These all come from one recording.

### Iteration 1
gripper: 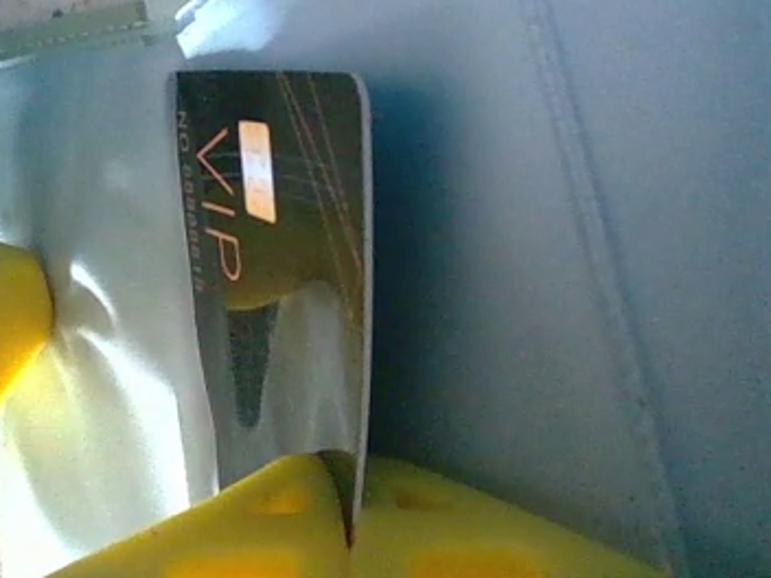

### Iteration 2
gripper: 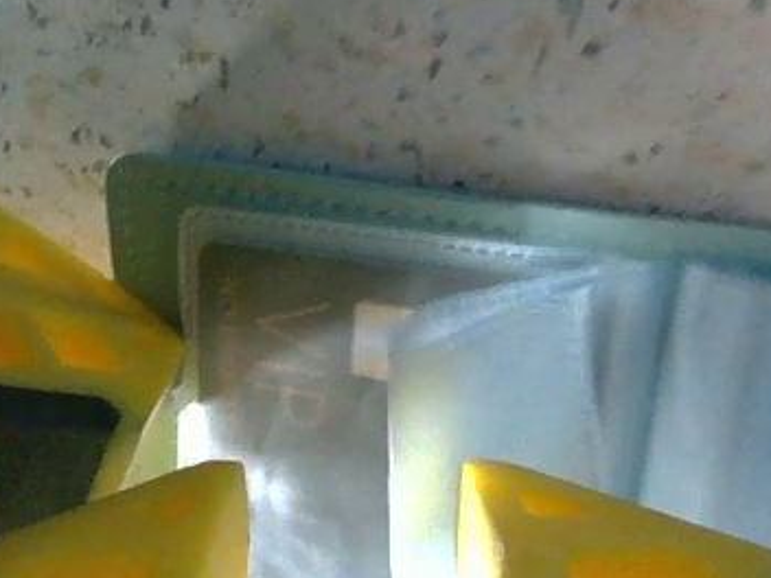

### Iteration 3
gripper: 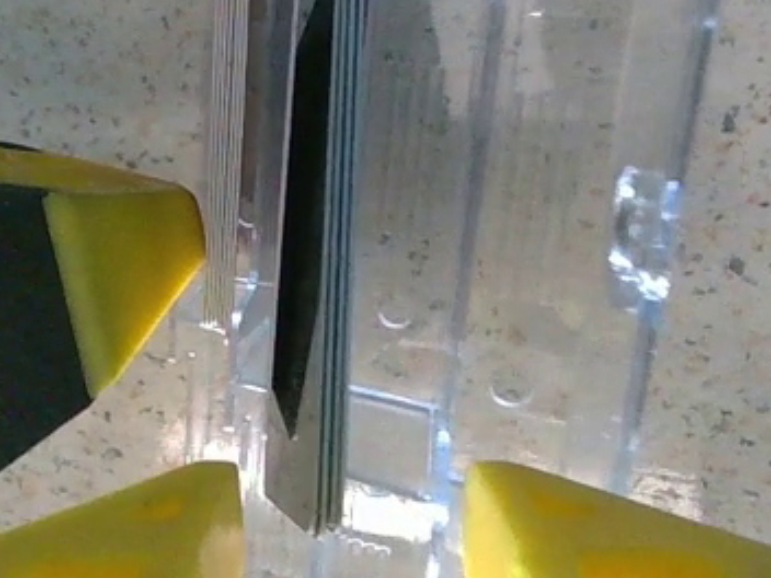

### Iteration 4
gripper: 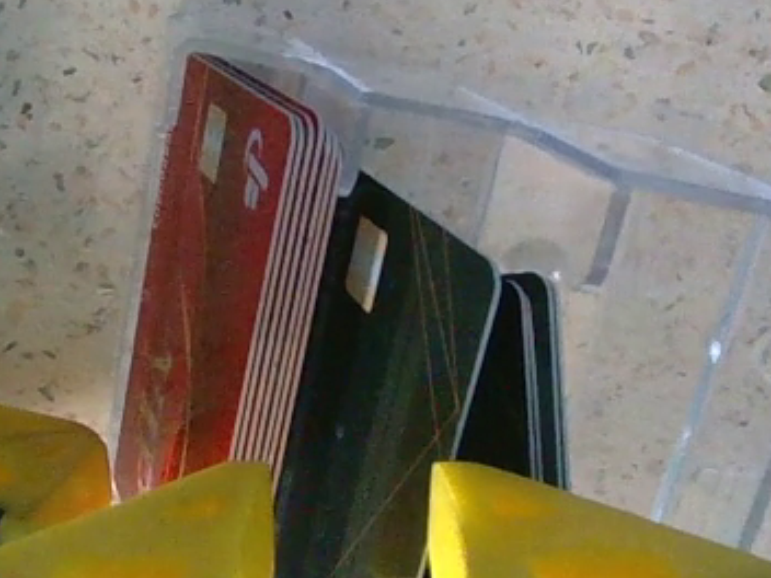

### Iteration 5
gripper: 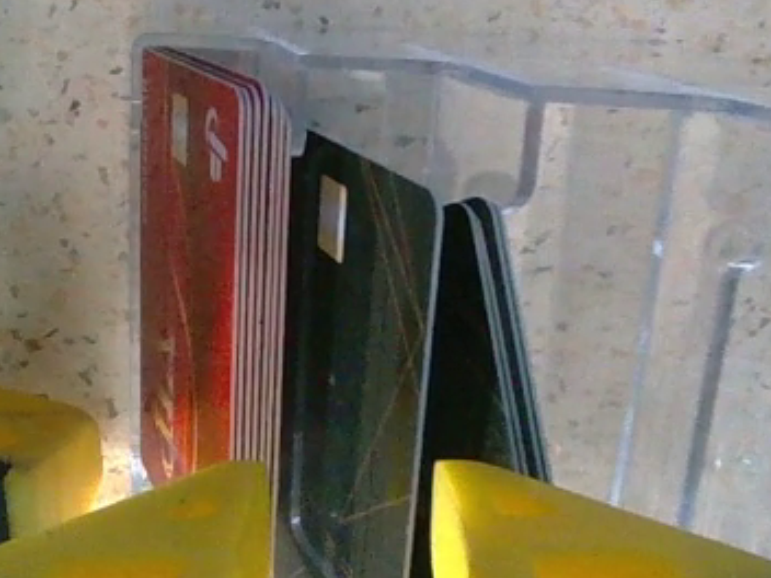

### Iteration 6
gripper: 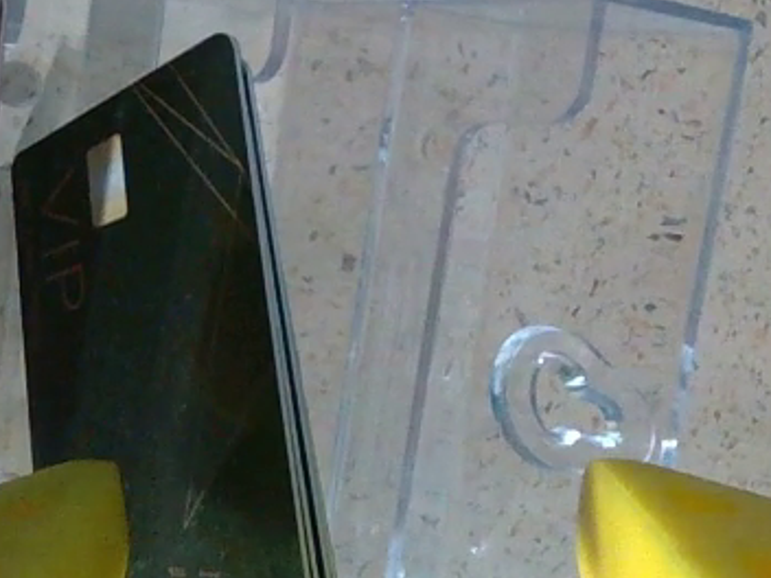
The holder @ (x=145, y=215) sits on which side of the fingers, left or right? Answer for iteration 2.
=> left
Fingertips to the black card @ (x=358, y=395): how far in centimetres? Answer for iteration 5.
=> 2.4
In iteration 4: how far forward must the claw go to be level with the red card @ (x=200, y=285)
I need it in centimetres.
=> 4.2
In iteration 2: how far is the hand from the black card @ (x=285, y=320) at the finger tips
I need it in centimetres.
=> 3.2
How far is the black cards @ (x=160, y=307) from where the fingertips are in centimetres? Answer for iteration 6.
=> 3.2
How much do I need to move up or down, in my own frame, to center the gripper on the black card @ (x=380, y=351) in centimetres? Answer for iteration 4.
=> up 0.7
